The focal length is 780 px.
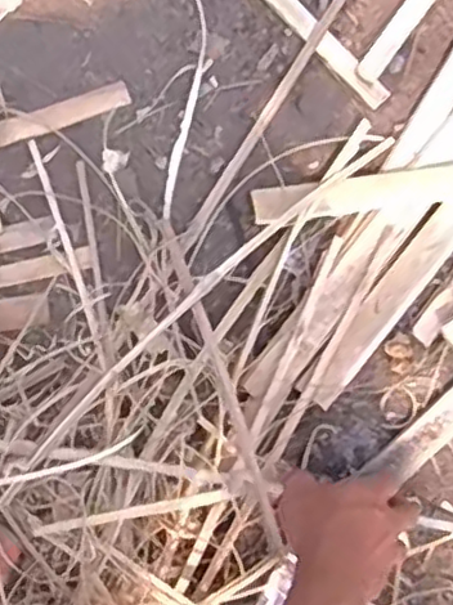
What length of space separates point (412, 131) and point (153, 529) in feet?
1.462

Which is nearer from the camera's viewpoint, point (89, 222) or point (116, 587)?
point (116, 587)

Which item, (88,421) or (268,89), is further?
(268,89)

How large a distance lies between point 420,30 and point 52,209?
1.324 feet

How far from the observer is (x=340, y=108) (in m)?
0.783

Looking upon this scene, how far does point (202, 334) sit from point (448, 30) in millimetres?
392

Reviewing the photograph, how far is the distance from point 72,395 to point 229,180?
254 mm

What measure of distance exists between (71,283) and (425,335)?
33.1 cm

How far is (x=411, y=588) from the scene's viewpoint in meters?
0.709

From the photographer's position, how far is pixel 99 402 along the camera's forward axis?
2.319 feet

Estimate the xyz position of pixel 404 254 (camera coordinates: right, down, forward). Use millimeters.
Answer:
(162, -44, 745)

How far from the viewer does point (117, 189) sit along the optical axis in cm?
75.0

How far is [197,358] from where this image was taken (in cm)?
71.1

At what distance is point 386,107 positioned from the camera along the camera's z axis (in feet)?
2.565

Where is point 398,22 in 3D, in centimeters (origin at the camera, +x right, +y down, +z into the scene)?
(16.5, -27.4, 79.7)

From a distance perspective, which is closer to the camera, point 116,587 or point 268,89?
point 116,587

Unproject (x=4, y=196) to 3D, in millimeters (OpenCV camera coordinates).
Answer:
(-216, -102, 740)

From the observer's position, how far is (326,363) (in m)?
0.713

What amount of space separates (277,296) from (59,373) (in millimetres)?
213

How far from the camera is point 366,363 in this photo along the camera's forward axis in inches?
28.89

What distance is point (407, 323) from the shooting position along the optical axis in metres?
0.744
